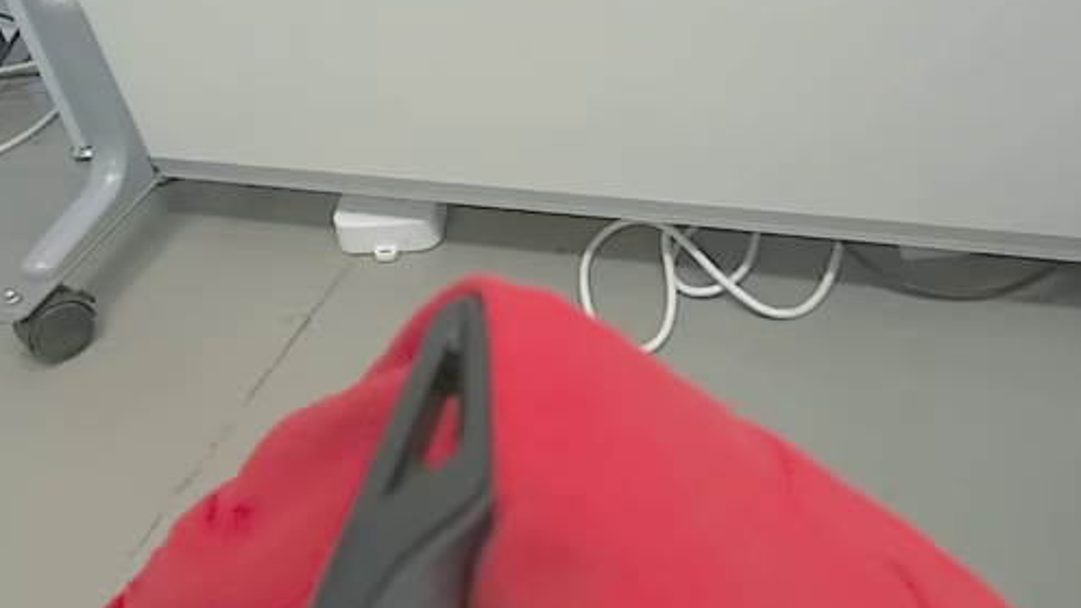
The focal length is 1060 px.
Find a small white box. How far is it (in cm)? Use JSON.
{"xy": [386, 227], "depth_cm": 91.8}
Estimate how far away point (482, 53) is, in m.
0.766
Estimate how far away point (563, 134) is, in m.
0.788
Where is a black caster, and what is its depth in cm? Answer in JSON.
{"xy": [55, 332], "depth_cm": 87.2}
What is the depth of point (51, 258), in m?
0.876
